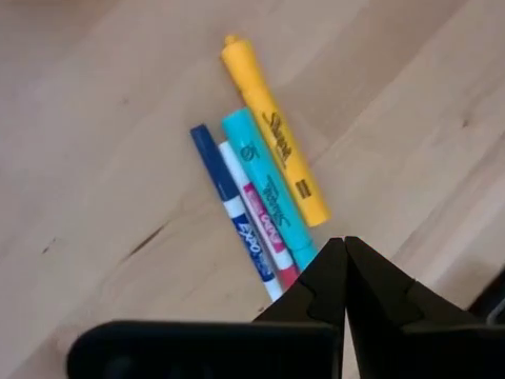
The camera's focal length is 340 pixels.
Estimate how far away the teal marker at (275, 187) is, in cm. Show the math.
Physical size ≈ 1.5 cm
Endpoints: (261, 194), (284, 183)
Size in the image = sqrt((284 - 261)^2 + (194 - 183)^2) = 25 px
Distance = focal length * physical size / size in the image = 340 * 1.5 / 25 = 20.4 cm
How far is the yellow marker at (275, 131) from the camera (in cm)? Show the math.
Physical size ≈ 12.1 cm
Endpoints: (228, 36), (321, 222)
Size in the image = sqrt((321 - 228)^2 + (222 - 36)^2) = 208 px
Distance = focal length * physical size / size in the image = 340 * 12.1 / 208 = 19.8 cm
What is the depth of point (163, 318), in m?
0.22
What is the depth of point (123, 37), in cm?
18.3
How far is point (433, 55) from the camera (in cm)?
23.5
